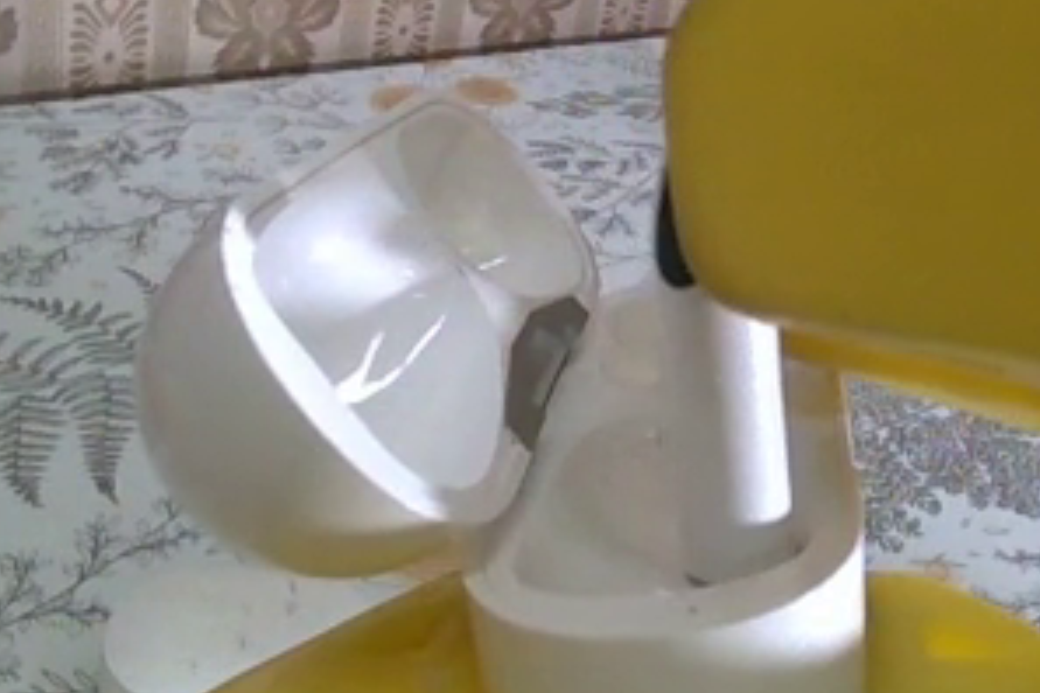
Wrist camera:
<question>If the left half of the photo were blacked out, could you still see the lid?</question>
<answer>no</answer>
<question>Does the lid appear somewhere other than right of the photo's centre?</question>
<answer>yes</answer>
